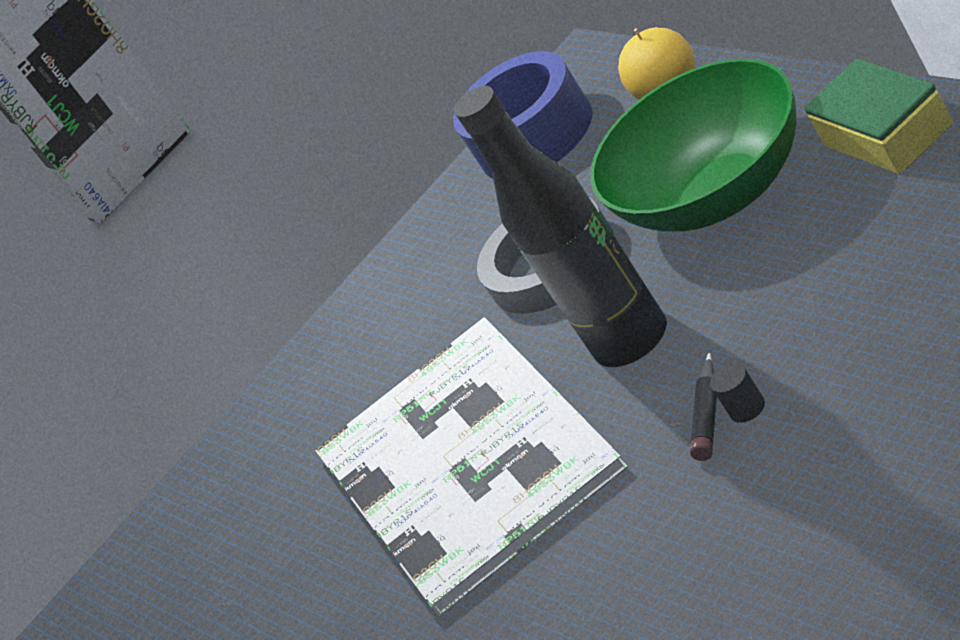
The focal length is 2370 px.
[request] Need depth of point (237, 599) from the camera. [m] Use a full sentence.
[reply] In this image, the depth of point (237, 599) is roughly 1.72 m.
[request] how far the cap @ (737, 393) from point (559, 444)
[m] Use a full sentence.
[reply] The distance from the cap @ (737, 393) to point (559, 444) is 0.14 m.
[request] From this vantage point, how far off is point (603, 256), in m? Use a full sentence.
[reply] Point (603, 256) has a depth from the camera of 1.64 m.
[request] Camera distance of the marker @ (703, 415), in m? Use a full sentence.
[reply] The z-distance from the camera to the marker @ (703, 415) is 1.58 m.
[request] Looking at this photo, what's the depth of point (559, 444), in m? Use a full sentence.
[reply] The z-distance from the camera to point (559, 444) is 1.64 m.
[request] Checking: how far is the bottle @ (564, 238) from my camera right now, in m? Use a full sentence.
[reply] Looking through the camera, the bottle @ (564, 238) is about 1.62 m away.
